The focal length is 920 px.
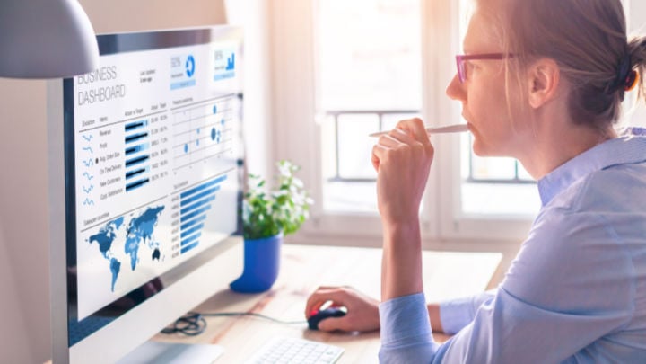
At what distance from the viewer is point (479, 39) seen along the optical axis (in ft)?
4.39

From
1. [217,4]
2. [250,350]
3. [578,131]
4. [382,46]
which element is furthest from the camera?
[382,46]

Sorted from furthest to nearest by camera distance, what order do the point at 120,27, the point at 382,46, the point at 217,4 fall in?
1. the point at 382,46
2. the point at 217,4
3. the point at 120,27

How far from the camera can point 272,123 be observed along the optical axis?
3.31 meters

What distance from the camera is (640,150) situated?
1.28 metres

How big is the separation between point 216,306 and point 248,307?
7cm

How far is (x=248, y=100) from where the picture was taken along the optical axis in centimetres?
307

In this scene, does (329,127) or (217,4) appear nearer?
(217,4)

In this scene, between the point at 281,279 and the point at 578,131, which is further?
the point at 281,279

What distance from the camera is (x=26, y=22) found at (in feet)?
3.34

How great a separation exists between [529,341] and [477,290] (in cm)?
80

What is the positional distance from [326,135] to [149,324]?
1853 millimetres

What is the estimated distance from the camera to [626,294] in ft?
3.85

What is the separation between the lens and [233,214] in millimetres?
1912

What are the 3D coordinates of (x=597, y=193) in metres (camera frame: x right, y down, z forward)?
(0.36, 0.02, 1.20)

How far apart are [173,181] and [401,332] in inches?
19.8

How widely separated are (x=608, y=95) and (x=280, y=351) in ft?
2.35

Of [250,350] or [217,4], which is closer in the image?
[250,350]

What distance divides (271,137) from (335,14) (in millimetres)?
487

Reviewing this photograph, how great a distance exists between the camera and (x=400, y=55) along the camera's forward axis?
126 inches

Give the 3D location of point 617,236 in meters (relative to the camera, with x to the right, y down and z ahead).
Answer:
(0.37, 0.07, 1.17)

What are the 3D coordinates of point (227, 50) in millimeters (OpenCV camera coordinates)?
(-190, -261, 1833)

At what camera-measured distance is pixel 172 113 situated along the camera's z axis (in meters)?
1.57
